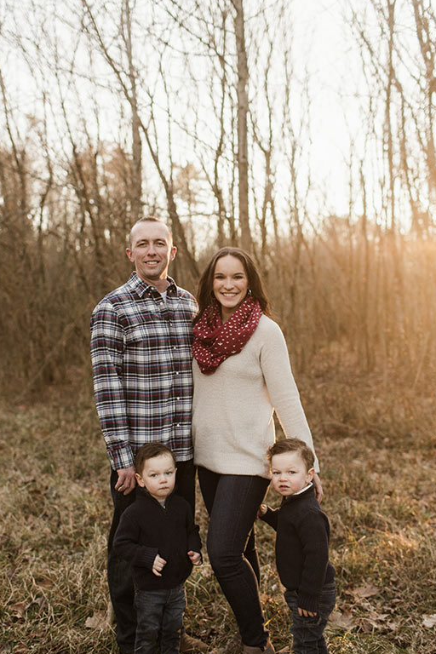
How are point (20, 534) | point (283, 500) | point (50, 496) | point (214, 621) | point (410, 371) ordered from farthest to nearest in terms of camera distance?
point (410, 371), point (50, 496), point (20, 534), point (214, 621), point (283, 500)

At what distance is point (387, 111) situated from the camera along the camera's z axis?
34.3 feet

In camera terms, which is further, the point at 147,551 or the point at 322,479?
the point at 322,479

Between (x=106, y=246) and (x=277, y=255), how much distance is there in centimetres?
348

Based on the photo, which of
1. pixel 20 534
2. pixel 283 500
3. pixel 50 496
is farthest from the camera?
pixel 50 496

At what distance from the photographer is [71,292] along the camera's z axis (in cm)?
1057

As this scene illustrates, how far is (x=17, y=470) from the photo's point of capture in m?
6.15

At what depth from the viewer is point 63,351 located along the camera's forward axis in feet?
34.7

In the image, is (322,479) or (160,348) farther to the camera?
(322,479)

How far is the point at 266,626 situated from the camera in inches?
127

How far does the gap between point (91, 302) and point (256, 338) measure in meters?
7.29

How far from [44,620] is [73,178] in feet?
23.5

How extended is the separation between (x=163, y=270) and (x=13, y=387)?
892cm

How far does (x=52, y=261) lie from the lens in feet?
39.3

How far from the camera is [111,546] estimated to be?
300 centimetres

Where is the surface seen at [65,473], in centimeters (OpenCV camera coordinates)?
(-166, 160, 599)

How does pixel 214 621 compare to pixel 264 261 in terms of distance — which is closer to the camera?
pixel 214 621

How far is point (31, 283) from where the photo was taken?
416 inches

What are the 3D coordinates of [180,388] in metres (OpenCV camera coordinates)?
(-0.20, 0.32, 2.87)

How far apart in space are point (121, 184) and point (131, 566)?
8.22 m

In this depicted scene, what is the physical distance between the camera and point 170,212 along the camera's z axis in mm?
7267

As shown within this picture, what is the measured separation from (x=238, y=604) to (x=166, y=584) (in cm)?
35

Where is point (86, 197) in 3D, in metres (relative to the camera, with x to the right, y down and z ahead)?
(-2.04, -2.00, 8.63)
